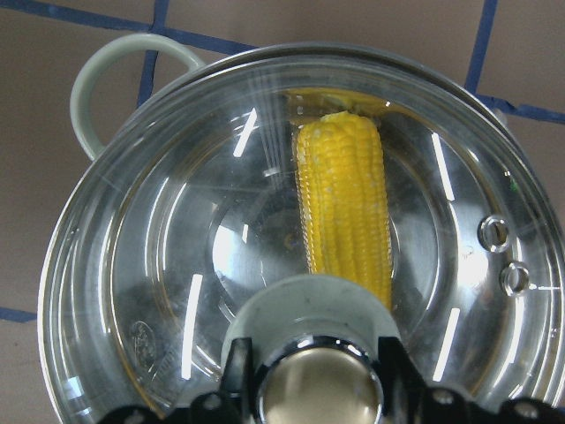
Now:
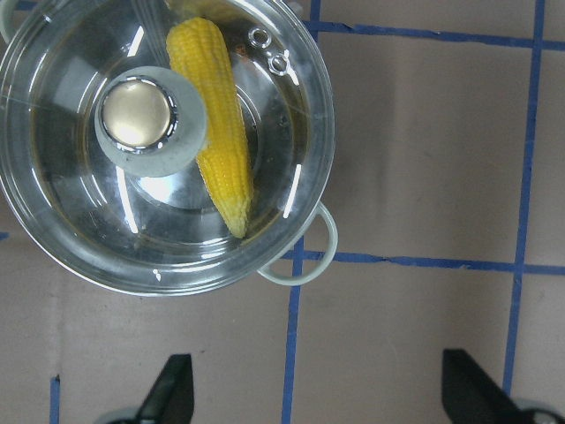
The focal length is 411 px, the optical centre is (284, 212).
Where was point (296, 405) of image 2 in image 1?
out of view
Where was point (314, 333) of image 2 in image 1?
out of view
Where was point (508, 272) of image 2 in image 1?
out of view
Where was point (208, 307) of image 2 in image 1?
out of view
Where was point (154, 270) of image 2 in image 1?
out of view
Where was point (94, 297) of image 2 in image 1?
hidden
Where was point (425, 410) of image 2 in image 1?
out of view
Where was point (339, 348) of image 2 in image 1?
out of view
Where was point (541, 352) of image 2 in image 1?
out of view
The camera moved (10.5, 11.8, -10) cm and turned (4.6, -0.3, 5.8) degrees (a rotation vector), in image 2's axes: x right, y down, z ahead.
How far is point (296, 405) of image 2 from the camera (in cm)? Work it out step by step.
Same point in image 1: out of view, so can't triangulate
Depth by eye ≈ 44.0 cm
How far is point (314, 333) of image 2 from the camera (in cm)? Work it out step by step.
Same point in image 1: out of view, so can't triangulate
Depth by eye ≈ 43.6 cm
